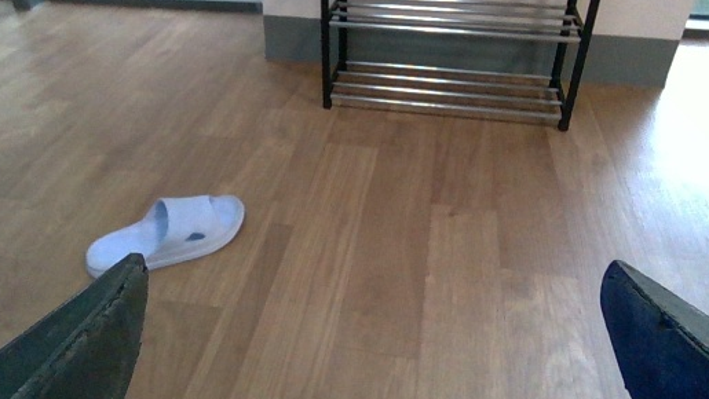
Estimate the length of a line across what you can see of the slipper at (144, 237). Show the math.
Actual size ≈ 24.1 cm
Edge pixels: (87, 252), (244, 211)
Size in pixels = √((244 − 87)² + (252 − 211)²) = 162 px
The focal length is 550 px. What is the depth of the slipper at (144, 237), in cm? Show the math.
Distance from the camera = focal length × actual size / size in pixels = 550 × 24.1 / 162 = 81.8 cm
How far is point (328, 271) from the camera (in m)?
0.795
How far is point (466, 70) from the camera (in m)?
1.351
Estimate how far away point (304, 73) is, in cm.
136.8
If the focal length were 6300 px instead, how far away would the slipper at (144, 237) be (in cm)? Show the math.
Distance from the camera = focal length × actual size / size in pixels = 6300 × 24.1 / 162 = 937.2 cm
